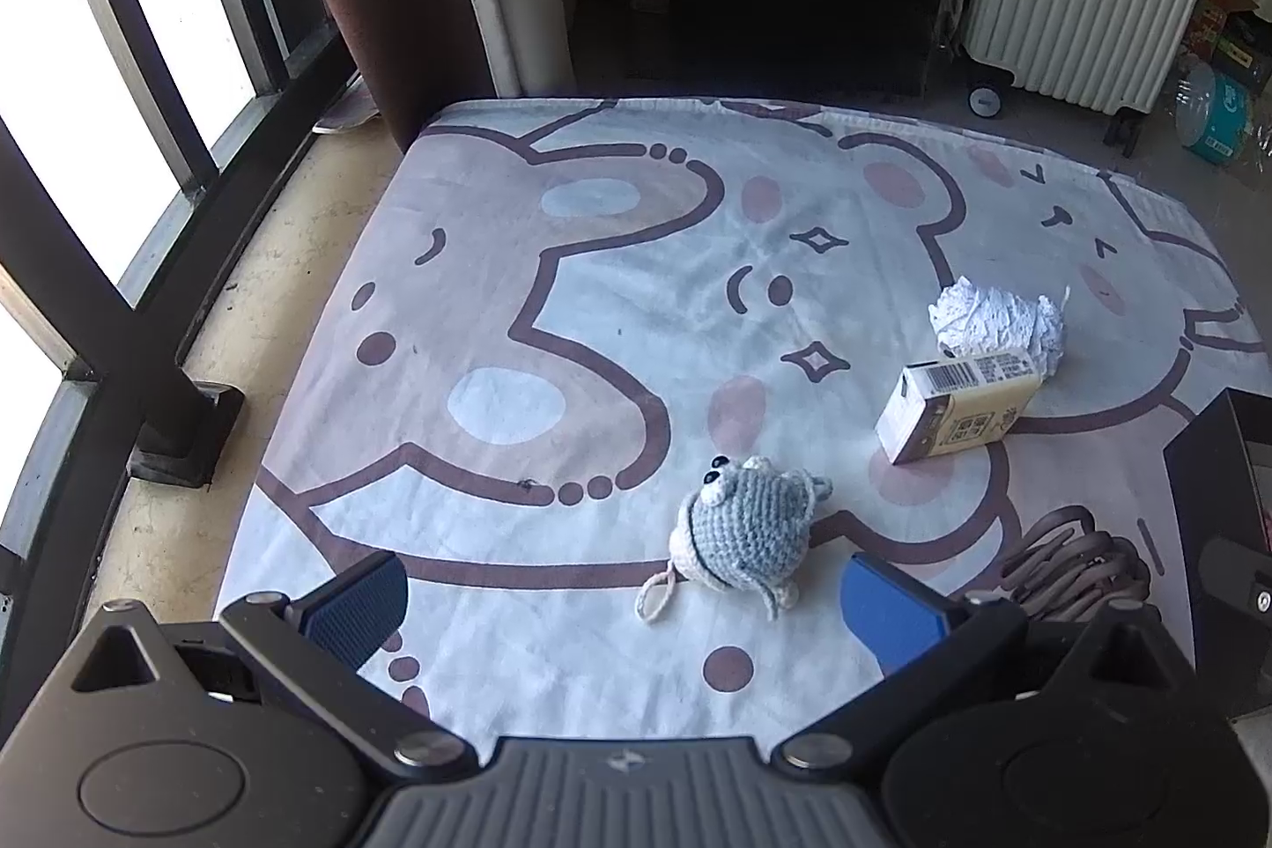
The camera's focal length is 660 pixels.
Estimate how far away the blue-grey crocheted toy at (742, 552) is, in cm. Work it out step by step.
Physical size ≈ 5.2 cm
Opposite edges: (673, 529), (794, 569)
Size in the image = √((794 − 673)² + (569 − 529)²) = 127 px
Distance from the camera = focal length × physical size / size in the image = 660 × 5.2 / 127 = 27.0 cm
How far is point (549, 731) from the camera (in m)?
0.253
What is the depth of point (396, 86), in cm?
46.3
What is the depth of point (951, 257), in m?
0.393
